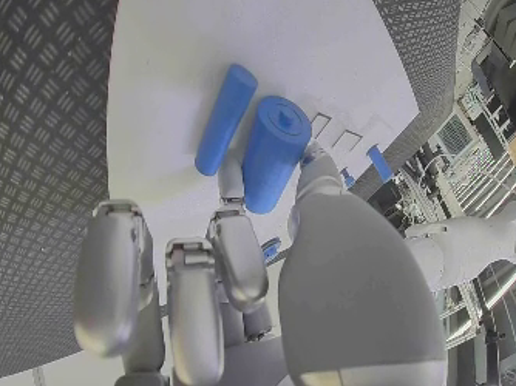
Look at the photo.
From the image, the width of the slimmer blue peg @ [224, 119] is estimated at 0.5 inches.
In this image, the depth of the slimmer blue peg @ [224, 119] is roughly 3.5 inches.
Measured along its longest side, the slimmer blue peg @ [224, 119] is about 1.9 inches.
